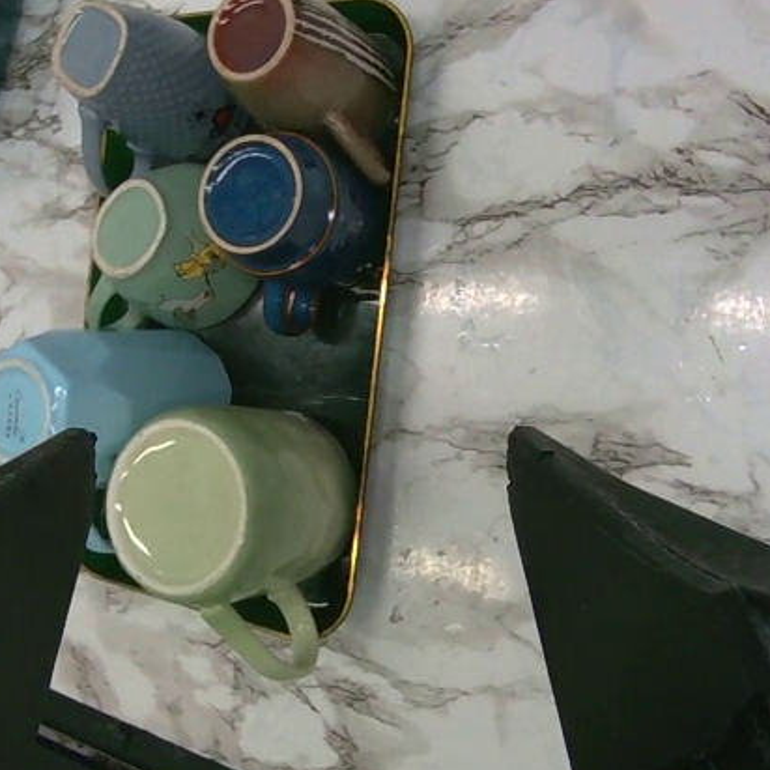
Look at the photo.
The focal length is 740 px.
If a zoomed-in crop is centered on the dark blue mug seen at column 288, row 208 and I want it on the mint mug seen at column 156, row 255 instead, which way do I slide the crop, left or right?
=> Left.
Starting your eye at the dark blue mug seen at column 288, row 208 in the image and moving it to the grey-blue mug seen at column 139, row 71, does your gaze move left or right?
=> Left.
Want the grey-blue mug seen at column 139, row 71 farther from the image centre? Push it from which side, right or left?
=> Right.
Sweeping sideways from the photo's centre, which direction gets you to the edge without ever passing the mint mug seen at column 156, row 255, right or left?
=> Right.
